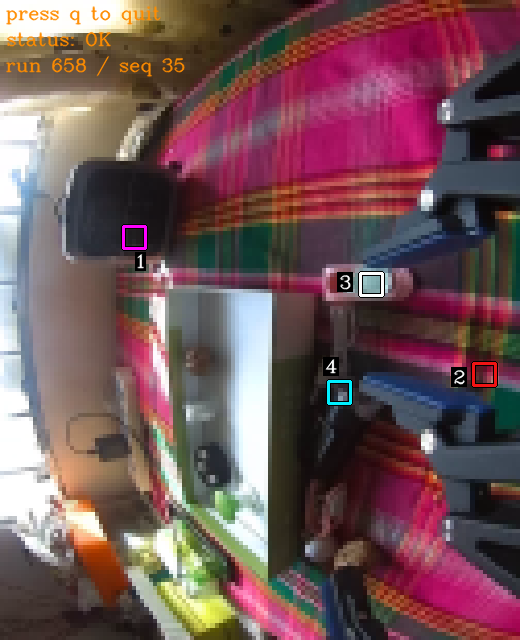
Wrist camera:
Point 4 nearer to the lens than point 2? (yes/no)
no
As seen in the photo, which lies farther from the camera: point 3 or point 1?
point 1
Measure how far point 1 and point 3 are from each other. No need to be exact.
27 cm
